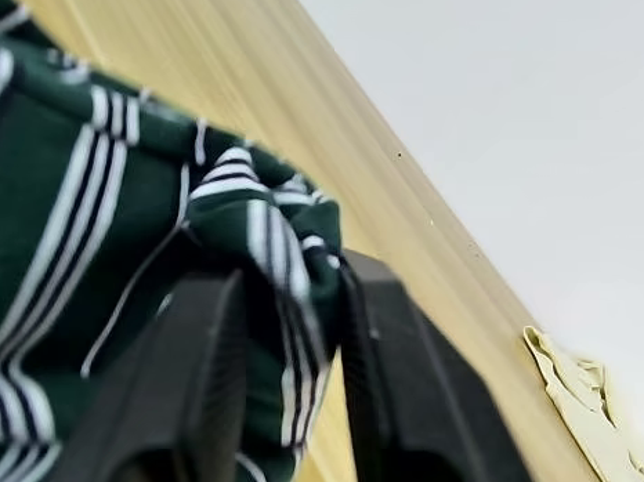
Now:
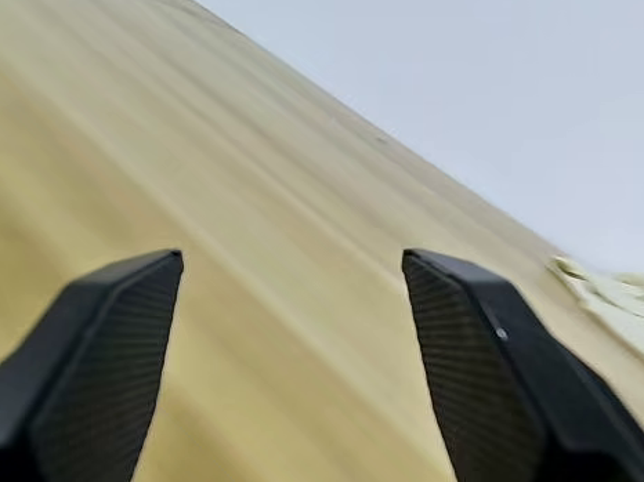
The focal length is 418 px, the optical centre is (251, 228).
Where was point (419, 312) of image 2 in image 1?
on the gripper
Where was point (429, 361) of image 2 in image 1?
on the gripper
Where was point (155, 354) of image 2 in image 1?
on the gripper
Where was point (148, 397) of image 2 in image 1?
on the gripper
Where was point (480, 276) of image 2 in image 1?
on the gripper
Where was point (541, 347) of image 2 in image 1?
on the gripper
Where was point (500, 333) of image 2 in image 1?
on the gripper
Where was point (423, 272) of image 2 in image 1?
on the gripper
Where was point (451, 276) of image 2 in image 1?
on the gripper
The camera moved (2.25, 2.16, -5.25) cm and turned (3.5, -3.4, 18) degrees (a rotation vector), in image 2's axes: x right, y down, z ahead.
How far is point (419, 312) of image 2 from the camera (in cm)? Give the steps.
In image 1: it moves with the camera, so can't triangulate
Depth ≈ 9.0 cm
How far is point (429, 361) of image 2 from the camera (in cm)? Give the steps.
In image 1: it moves with the camera, so can't triangulate
Depth ≈ 8.5 cm
